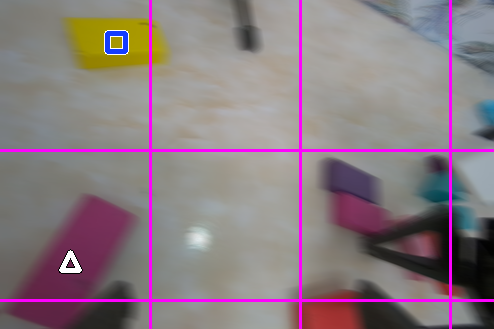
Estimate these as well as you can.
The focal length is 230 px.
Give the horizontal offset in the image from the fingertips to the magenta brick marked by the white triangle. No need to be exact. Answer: Left by 4 inches
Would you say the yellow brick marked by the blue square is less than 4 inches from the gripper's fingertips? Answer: No
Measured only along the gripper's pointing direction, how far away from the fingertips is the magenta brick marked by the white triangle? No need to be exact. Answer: 1 inch
